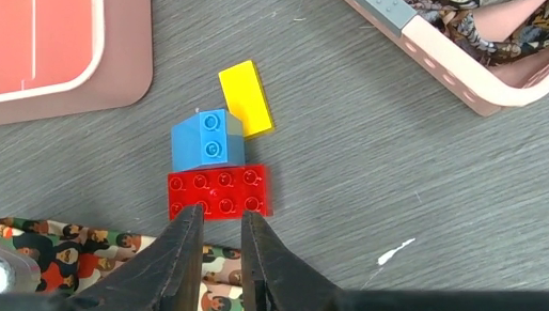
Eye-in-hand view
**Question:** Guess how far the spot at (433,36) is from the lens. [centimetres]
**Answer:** 22.2cm.

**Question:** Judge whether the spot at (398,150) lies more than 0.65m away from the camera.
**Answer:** Nope.

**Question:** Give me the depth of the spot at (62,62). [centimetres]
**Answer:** 31.8cm.

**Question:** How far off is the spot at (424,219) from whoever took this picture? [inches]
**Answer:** 11.5in.

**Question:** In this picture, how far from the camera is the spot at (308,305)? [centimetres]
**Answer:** 7.7cm.

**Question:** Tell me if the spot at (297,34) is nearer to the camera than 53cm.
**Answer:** Yep.

